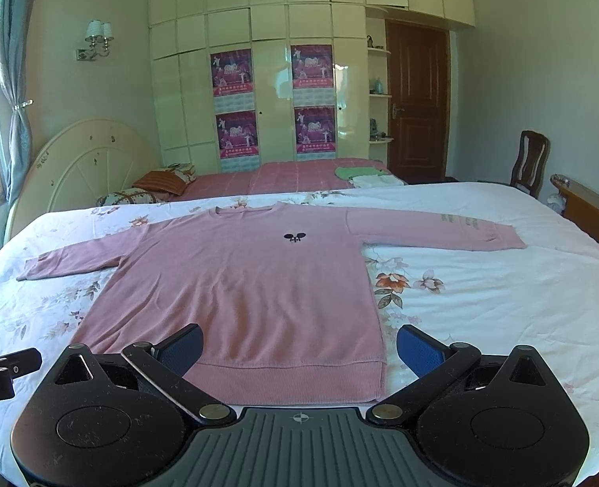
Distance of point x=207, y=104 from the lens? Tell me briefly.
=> The depth at point x=207, y=104 is 2.40 m.
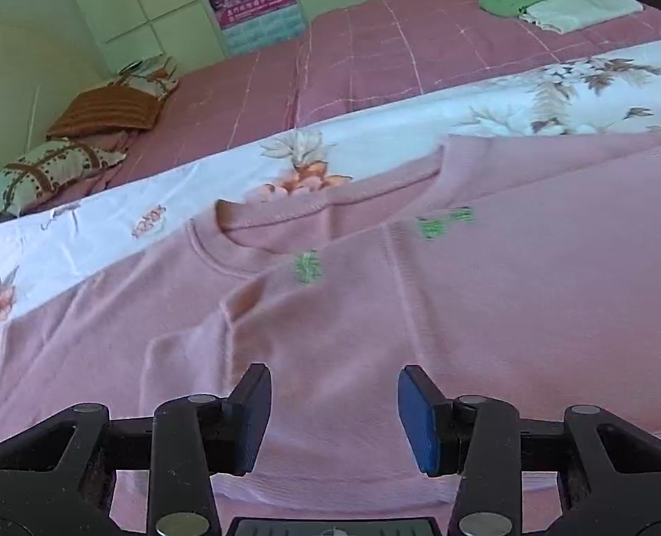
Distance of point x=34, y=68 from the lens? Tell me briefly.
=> The depth at point x=34, y=68 is 1.60 m.
